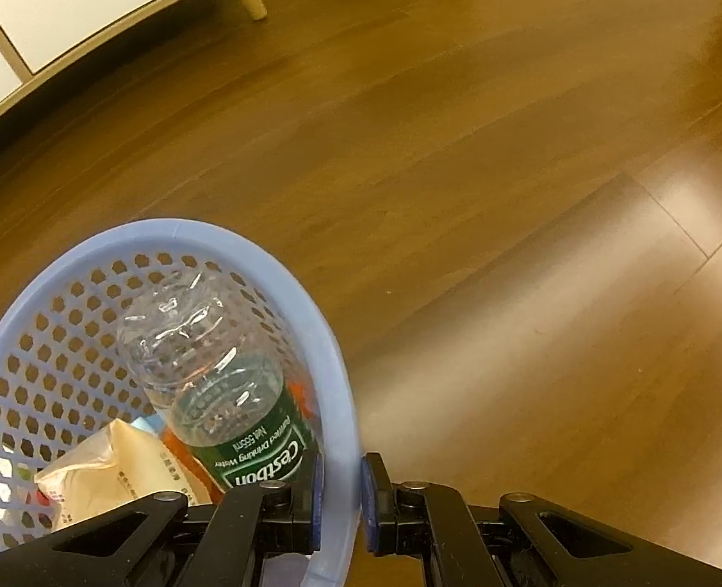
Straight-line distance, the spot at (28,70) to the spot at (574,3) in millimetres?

I get 813 mm.

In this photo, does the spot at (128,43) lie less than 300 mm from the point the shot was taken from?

nope

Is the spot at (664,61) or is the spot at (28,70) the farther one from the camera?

The spot at (664,61) is the farther one.

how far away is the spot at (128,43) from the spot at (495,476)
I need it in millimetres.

Roughly 788 mm.

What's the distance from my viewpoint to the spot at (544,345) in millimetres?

Roughly 373 mm.

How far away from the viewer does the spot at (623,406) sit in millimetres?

Close to 345 mm.

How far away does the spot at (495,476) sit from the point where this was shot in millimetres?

Estimated at 328 mm.

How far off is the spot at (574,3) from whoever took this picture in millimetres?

Somewhere near 627 mm.

